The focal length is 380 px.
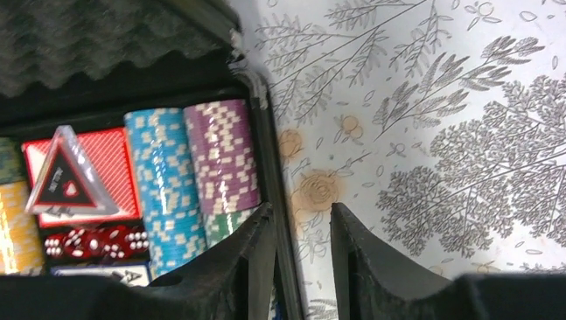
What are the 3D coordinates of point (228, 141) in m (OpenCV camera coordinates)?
(-0.032, -0.011, 0.230)

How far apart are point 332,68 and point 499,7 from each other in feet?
0.35

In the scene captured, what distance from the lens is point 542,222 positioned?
0.742 ft

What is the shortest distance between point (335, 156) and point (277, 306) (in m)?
0.11

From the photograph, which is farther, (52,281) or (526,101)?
(526,101)

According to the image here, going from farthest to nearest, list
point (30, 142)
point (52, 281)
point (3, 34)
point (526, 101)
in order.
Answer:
point (30, 142)
point (526, 101)
point (3, 34)
point (52, 281)

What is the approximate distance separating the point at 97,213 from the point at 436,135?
242 millimetres

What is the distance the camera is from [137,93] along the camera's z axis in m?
0.25

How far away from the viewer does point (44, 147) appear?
11.31 inches

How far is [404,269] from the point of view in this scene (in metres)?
0.08

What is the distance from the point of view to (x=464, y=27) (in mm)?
227

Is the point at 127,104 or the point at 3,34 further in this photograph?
the point at 127,104

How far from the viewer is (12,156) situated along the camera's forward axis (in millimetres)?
292

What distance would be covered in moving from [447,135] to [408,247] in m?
0.08

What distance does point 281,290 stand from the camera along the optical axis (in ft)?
0.79

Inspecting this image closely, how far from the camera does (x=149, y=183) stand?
24.5cm

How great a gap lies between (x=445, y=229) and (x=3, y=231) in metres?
0.32

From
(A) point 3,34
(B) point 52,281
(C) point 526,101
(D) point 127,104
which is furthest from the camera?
(D) point 127,104

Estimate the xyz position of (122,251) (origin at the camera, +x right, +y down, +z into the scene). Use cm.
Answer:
(-11.7, 6.7, 28.1)

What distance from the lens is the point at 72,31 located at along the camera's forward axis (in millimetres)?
186

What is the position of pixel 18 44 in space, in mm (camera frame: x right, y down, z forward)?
(-131, -58, 195)

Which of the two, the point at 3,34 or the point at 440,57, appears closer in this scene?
the point at 3,34

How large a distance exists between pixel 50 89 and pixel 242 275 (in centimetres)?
24.4
